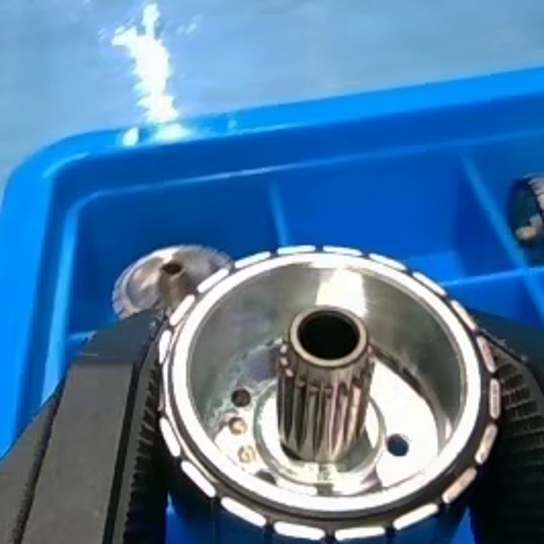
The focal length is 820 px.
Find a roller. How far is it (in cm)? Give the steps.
Location: (322, 369)
Endpoints: (160, 429), (495, 429)
Apparent size = 495 - 160 = 335 px
Actual size: about 3.2 cm
Distance = focal length * actual size / apparent size = 820 * 3.2 / 335 = 7.8 cm
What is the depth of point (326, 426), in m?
0.08
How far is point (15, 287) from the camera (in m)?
0.18
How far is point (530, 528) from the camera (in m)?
0.07
